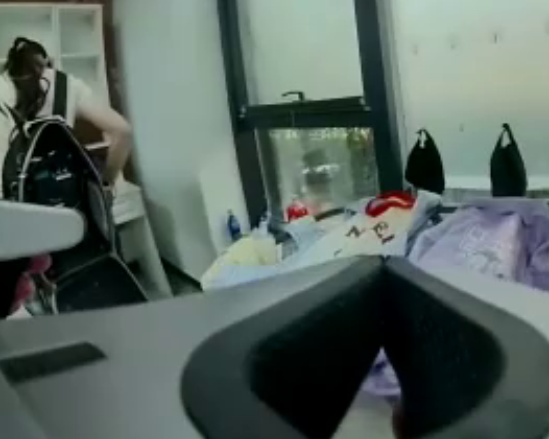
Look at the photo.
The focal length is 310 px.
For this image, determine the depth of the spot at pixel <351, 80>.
Roughly 113 cm from the viewpoint.
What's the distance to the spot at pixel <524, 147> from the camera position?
Somewhere near 80 cm.
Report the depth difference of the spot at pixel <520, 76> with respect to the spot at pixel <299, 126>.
Approximately -71 cm.
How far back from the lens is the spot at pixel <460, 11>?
75 cm.
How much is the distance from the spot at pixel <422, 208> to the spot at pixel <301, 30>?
Best guess: 98 cm.
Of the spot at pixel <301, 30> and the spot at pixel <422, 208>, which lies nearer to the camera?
The spot at pixel <422, 208> is nearer the lens.
